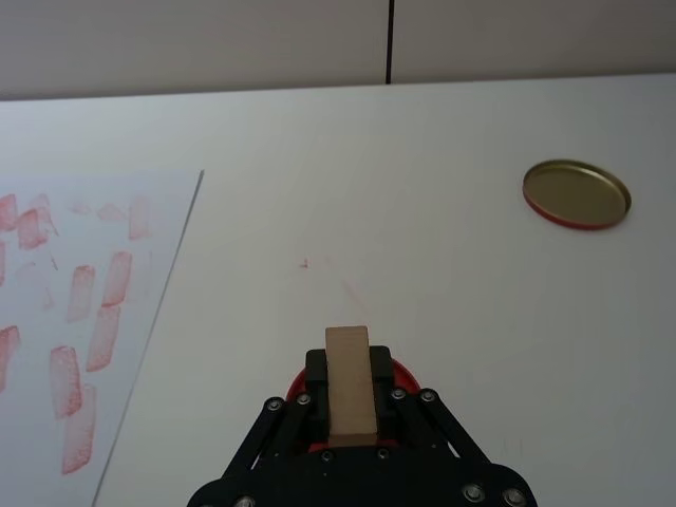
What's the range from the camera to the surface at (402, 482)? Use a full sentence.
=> The z-distance from the camera to the surface at (402, 482) is 0.101 metres.
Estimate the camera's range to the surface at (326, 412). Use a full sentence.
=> As far as I can tell, the surface at (326, 412) is 0.143 metres from the camera.
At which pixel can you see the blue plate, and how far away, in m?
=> I'd need a view that shows the blue plate, and this one doesn't.
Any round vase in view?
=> nope
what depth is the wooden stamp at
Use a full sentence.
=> The wooden stamp appears at a camera distance of 0.156 metres.
